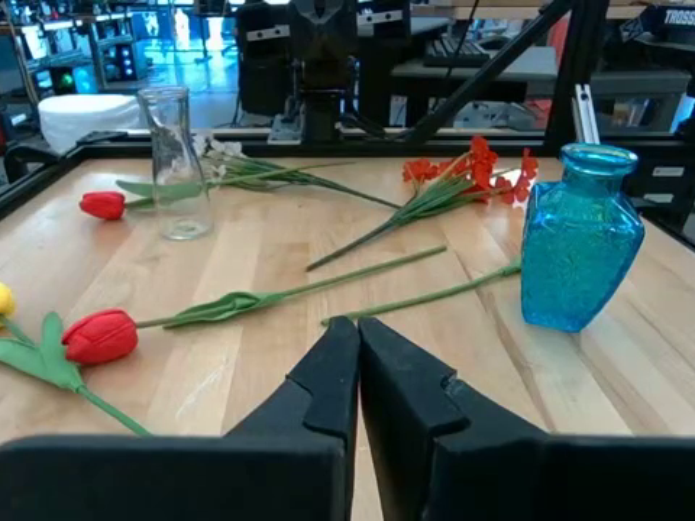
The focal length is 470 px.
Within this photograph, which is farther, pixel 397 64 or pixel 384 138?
pixel 397 64

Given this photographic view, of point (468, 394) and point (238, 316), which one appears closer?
point (468, 394)

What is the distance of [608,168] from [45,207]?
22.74 inches

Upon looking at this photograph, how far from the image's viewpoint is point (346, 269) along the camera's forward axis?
17.11 inches

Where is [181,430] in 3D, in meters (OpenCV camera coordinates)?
(-0.098, 0.100, 0.268)

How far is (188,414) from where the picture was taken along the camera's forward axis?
0.28m

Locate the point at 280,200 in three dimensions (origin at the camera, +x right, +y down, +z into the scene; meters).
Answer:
(-0.084, -0.074, 0.573)

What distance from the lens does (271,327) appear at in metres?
0.35

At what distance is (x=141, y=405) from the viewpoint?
282mm

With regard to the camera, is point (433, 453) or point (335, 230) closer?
point (433, 453)

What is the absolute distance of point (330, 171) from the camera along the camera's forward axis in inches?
26.34

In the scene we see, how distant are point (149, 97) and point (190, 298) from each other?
0.20 m

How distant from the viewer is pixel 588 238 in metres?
0.32

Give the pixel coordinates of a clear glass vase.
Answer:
(171, 159)

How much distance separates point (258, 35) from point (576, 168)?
377 millimetres

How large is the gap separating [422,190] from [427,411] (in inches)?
21.69

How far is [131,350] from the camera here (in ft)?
1.05

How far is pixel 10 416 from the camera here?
0.885 feet
